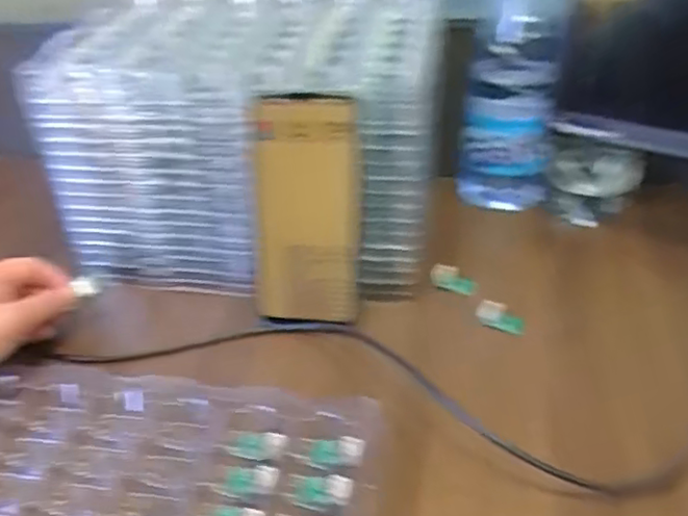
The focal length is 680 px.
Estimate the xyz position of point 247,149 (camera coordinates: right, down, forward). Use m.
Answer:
(-0.068, -0.071, 0.483)

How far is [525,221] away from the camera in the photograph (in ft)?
2.06

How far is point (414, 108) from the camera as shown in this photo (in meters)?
0.46

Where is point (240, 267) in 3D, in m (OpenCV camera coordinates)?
(-0.083, 0.010, 0.540)

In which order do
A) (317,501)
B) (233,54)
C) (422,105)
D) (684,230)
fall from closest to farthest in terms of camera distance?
(317,501)
(422,105)
(233,54)
(684,230)

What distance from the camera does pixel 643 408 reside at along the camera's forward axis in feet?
1.45

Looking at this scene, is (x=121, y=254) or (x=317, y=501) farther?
(x=121, y=254)

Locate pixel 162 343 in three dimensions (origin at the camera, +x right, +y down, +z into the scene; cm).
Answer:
(-13.5, 6.5, 49.1)

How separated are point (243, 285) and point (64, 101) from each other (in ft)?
0.60

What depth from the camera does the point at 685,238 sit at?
59.5 cm

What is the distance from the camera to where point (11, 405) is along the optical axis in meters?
0.42

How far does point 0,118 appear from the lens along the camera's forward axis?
0.80 m

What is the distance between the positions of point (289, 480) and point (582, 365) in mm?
225

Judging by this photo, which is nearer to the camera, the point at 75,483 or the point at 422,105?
the point at 75,483

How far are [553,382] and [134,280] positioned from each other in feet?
1.11

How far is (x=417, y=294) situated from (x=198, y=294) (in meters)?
0.18

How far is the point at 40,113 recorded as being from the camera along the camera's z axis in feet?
1.62

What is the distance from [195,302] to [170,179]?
9.8cm

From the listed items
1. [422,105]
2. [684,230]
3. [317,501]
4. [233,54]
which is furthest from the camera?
[684,230]

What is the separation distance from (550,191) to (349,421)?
12.69 inches

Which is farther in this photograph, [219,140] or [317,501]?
[219,140]

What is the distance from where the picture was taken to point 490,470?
0.38 meters

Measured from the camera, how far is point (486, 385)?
0.47 m
